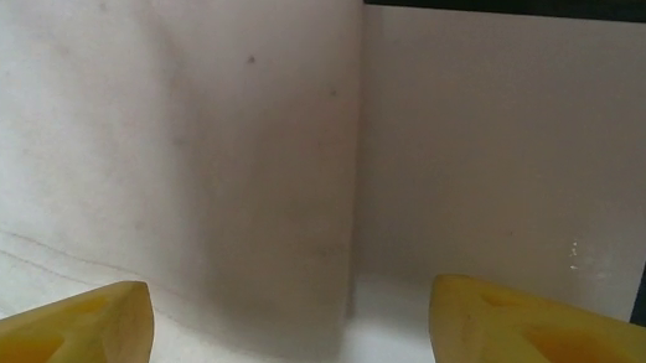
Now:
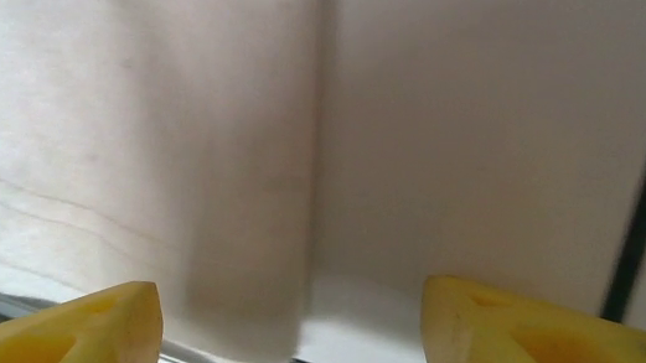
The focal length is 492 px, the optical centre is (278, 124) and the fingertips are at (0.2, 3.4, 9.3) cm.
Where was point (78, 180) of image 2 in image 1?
[121, 246]
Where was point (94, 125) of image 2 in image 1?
[141, 195]
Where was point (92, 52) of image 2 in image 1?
[142, 128]
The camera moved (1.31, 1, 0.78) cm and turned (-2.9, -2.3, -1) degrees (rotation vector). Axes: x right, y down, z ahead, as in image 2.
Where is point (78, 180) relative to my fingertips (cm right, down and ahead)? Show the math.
In image 1: (121, 246)
Lens distortion: small
Without the rotation = (121, 246) rotated by (2.9, 2.3, 1) degrees = (142, 216)
Shift in x = 142 - 78 = 64 px
Pixels from centre = 142 - 278 = -136 px
Depth = (focal length * move right - pixels from centre * move ahead) / shift = (492 * 1.31 - (-136) * 0.78) / 64 = (644.52 - (-106.08)) / 64 = 750.6 / 64 = 11.7 cm
Right of the camera = (x - centre x) * depth / focal length = (78 - 278) * 11.7 / 492 = -4.8 cm
Down from the camera = (y - centre y) * depth / focal length = (180 - 124) * 11.7 / 492 = 1.3 cm
Offset = (right, down, depth) - fingertips = (-4.8, 1.3, 11.7) - (0.2, 3.4, 9.3) = (-5.0, -2.1, 2.4) cm
Would the fingertips close on that exact spot? no
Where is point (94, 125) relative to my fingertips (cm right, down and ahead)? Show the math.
In image 1: (141, 195)
Lens distortion: small
Without the rotation = (141, 195) rotated by (2.9, 2.3, 1) degrees = (162, 167)
Shift in x = 162 - 94 = 68 px
Pixels from centre = 162 - 278 = -116 px
Depth = (focal length * move right - pixels from centre * move ahead) / shift = (492 * 1.31 - (-116) * 0.78) / 68 = (644.52 - (-90.48)) / 68 = 735 / 68 = 10.8 cm
Right of the camera = (x - centre x) * depth / focal length = (94 - 278) * 10.8 / 492 = -4.0 cm
Down from the camera = (y - centre y) * depth / focal length = (125 - 124) * 10.8 / 492 = 0.0 cm
Offset = (right, down, depth) - fingertips = (-4.0, 0.0, 10.8) - (0.2, 3.4, 9.3) = (-4.2, -3.4, 1.5) cm
Would the fingertips close on that exact spot? no
